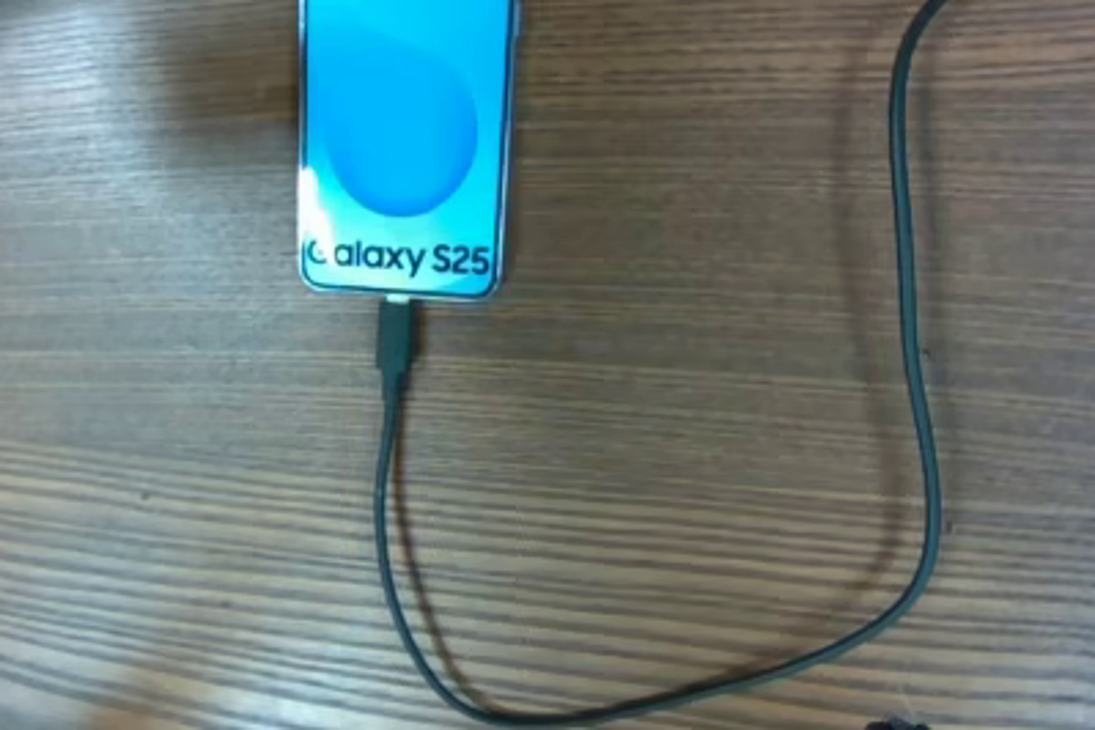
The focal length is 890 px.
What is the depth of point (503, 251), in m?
0.291
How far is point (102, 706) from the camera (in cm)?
38.7
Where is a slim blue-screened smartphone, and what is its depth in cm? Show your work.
Position in the image: (407, 4)
Endpoints: (303, 122), (509, 122)
Apparent span = 509 - 303 = 206 px
True span ≈ 6.8 cm
Distance = focal length * true span / apparent span = 890 * 6.8 / 206 = 29.4 cm
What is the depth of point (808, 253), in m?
0.265
